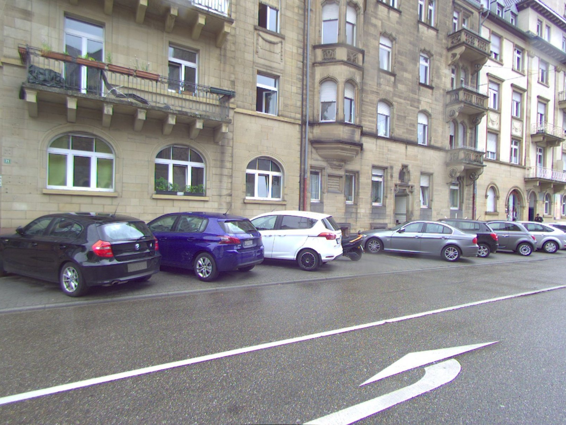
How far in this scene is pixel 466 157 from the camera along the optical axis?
22.7 metres

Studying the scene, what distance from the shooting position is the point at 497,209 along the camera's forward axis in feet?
88.1

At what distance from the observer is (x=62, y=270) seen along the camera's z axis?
6.22m

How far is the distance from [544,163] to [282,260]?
3163 cm

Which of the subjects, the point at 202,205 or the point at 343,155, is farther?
the point at 343,155

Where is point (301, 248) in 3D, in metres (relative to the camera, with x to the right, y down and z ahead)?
(0.51, 0.95, 9.60)

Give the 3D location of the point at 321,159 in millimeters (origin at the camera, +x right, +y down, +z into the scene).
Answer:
(1924, -2544, 17461)

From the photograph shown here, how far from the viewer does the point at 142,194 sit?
12.5 metres

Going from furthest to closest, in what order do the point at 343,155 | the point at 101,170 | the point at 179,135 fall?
the point at 343,155
the point at 179,135
the point at 101,170

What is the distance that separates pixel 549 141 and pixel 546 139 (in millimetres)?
349

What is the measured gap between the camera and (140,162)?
12.4 meters

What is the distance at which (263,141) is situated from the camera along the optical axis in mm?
15601

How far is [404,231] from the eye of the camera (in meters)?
13.4

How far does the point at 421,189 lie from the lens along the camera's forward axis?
76.6ft

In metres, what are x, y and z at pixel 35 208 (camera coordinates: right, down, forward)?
(-7.75, -0.13, 10.80)

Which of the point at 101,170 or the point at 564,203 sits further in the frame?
the point at 564,203

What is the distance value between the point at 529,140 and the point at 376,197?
1846 centimetres

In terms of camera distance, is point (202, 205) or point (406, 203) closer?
point (202, 205)

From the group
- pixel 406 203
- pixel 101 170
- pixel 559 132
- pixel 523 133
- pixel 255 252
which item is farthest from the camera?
pixel 559 132

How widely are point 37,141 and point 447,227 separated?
1425 centimetres

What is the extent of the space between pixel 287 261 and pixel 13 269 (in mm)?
6543

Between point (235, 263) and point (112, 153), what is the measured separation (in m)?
7.21

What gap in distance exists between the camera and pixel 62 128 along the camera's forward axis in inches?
440
